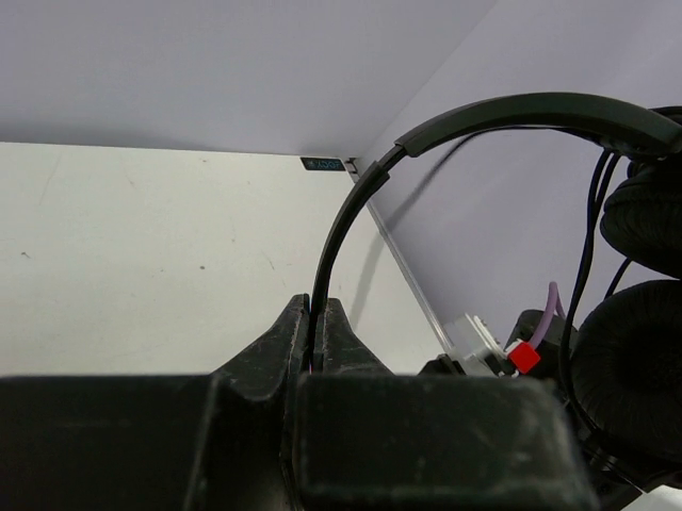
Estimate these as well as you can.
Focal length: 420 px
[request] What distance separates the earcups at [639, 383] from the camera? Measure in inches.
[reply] Roughly 6.0 inches.
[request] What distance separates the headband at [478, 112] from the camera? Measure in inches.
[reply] Roughly 4.3 inches.
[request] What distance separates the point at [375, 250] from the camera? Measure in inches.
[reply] Roughly 32.0 inches.
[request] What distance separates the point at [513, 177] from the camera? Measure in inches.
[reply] Roughly 28.0 inches.
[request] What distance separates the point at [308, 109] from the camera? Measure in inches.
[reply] Roughly 28.9 inches.
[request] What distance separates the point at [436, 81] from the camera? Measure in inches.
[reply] Roughly 31.1 inches.
